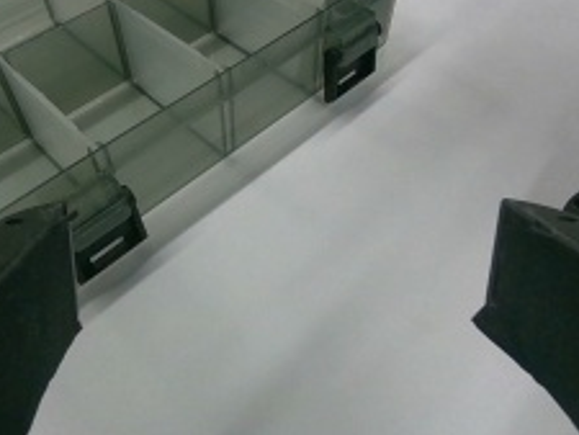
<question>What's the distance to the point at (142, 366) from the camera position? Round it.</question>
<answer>Approximately 16 cm</answer>
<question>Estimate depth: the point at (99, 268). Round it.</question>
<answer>Approximately 17 cm</answer>
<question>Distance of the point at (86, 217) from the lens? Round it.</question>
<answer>Approximately 16 cm</answer>
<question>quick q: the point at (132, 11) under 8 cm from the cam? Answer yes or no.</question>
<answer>No</answer>
